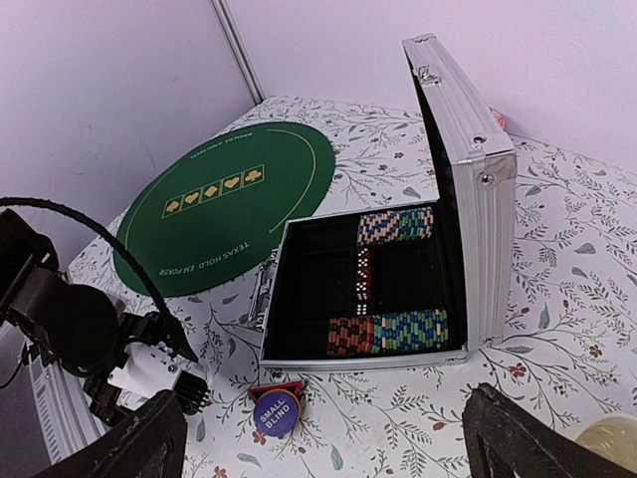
**Question:** Pixel 88,205 or pixel 199,218: which one is nearer the camera?
(A) pixel 199,218 (B) pixel 88,205
**Answer:** A

**Question:** Looking at this photo, would you say pixel 144,31 is nearer to the camera than pixel 479,225?
(A) No (B) Yes
**Answer:** A

**Question:** Checking: how far is pixel 505,380 from my camera right now?
(A) 27.0 cm (B) 12.3 cm (C) 5.6 cm
**Answer:** A

**Question:** How far off is pixel 182,87 from whoever took this picture?
(A) 35.5 cm (B) 76.5 cm (C) 164.6 cm
**Answer:** B

**Question:** Compute the norm of the vector from pixel 88,205 to pixel 159,31.
(A) 45.8 cm (B) 30.0 cm
**Answer:** A

**Question:** what depth is pixel 159,31 at
(A) 285.9 cm (B) 65.7 cm (C) 137.1 cm (D) 596.6 cm
**Answer:** B

**Question:** In three-dimensional space, how far apart are pixel 505,380 and pixel 479,225?
(A) 10.2 cm (B) 5.1 cm (C) 41.0 cm (D) 20.4 cm
**Answer:** D

**Question:** How far is pixel 199,218 to pixel 182,87?
(A) 41.7 cm (B) 20.7 cm
**Answer:** A

